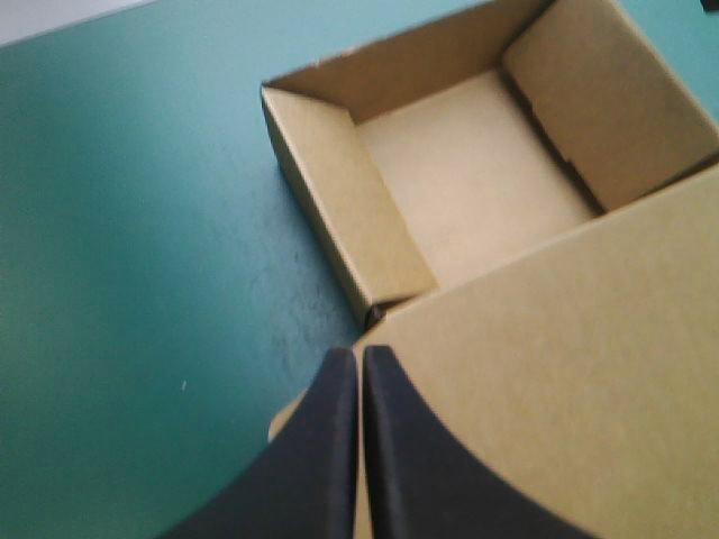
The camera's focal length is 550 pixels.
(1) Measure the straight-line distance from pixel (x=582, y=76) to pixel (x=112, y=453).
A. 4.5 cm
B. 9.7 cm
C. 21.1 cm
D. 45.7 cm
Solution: D.
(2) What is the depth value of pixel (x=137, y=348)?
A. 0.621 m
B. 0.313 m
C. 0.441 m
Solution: C.
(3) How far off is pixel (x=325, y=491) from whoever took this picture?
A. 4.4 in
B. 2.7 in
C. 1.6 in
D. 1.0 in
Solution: B.
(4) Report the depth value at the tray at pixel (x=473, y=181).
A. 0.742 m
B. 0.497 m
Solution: B.
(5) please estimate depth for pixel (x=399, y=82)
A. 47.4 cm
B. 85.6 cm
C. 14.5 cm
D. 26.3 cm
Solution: A.
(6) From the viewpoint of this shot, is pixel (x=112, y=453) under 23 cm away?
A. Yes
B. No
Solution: B.
